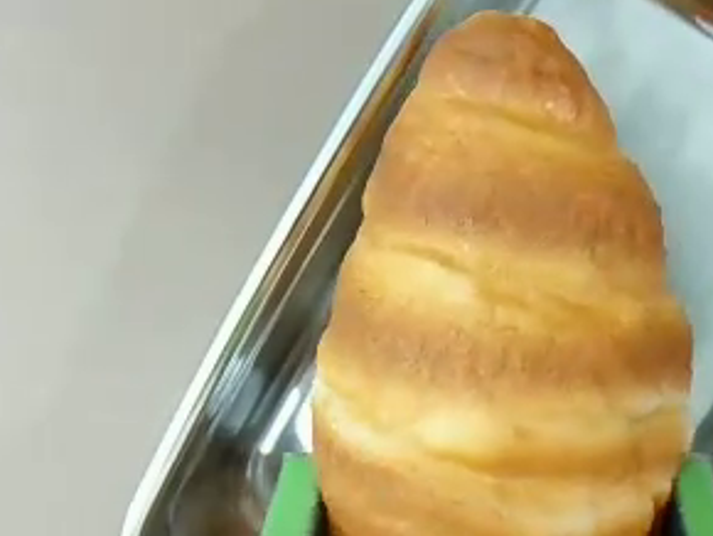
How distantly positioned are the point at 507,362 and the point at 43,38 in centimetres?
15.8

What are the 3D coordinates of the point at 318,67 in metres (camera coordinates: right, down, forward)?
(-0.009, -0.045, 0.201)

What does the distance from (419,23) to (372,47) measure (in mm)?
58

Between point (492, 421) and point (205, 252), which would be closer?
point (492, 421)

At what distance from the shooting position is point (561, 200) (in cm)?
11.8

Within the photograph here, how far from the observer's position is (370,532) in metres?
0.124

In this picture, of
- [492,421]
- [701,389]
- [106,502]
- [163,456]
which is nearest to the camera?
[492,421]

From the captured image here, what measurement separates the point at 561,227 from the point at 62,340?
0.158m

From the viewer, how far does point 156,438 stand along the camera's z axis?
0.232 metres

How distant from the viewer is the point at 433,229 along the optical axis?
12.1cm

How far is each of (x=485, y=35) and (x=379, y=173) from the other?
0.025 meters

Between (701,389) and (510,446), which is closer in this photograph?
(510,446)

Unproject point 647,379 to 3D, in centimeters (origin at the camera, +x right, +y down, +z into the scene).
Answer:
(4.0, 1.6, 12.0)

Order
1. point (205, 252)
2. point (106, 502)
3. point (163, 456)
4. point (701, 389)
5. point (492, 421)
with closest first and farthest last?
point (492, 421) → point (163, 456) → point (701, 389) → point (205, 252) → point (106, 502)

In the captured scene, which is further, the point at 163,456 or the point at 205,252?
the point at 205,252

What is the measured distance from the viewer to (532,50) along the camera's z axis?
12.2 centimetres

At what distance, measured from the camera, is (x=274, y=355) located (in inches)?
7.92

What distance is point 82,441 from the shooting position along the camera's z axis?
237 mm

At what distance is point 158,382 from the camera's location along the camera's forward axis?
0.746 feet

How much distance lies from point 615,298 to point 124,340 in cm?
14.6

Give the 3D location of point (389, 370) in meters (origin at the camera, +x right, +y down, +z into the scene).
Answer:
(0.004, 0.014, 0.121)

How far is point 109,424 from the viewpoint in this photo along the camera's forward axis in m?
0.234

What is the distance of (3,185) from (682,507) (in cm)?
18.5
